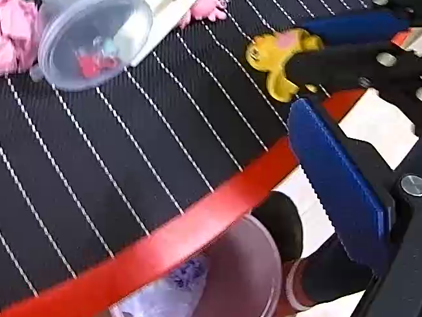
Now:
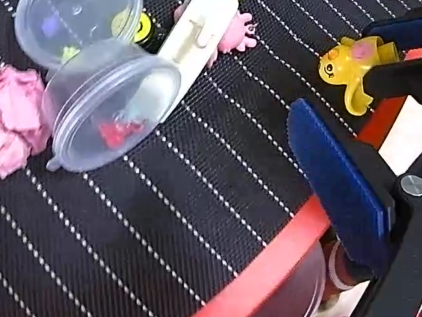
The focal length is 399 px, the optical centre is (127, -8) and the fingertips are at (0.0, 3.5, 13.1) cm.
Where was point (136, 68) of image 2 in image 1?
out of view
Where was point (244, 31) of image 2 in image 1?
[216, 4]
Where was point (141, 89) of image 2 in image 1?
[119, 28]
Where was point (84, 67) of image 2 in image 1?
out of view
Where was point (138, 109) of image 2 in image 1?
[114, 45]
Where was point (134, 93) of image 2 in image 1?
[113, 32]
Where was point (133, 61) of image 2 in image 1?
out of view
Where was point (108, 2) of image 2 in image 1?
out of view
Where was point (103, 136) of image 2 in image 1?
[81, 65]
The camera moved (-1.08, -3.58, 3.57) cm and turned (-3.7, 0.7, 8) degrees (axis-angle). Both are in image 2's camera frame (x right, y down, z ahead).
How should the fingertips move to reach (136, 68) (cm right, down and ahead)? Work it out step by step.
Match in image 1: out of view, so can't triangulate
Depth by eye ~ 13.8 cm
Right of the camera = (x - centre x) * depth / focal length = (136 - 127) * 13.8 / 399 = 0.3 cm
Down from the camera = (y - centre y) * depth / focal length = (68 - (-8)) * 13.8 / 399 = 2.6 cm
Offset = (right, down, depth) - fingertips = (0.3, 2.6, 13.8) - (0.0, 3.5, 13.1) = (0.3, -0.9, 0.7) cm
Between the fingers? maybe
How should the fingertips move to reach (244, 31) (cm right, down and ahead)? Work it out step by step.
Match in image 1: (216, 4)
Lens distortion: small
Corrected for the turn = (216, 4) rotated by (3.7, -0.7, -8) degrees = (210, -34)
Parallax in y = -34 - 31 = -65 px
Pixels from centre = -34 - (-8) = -26 px
Depth = (focal length * move down - pixels from centre * move ahead) / parallax = (399 * (-3.58) - (-26) * 3.57) / (-65) = (-1428.42 - (-92.82)) / (-65) = -1335.6 / (-65) = 20.5 cm
Right of the camera ~ 6.2 cm
Down from the camera ~ 2.1 cm
Offset = (right, down, depth) - fingertips = (6.2, 2.1, 20.5) - (0.0, 3.5, 13.1) = (6.2, -1.4, 7.4) cm
Between the fingers? no
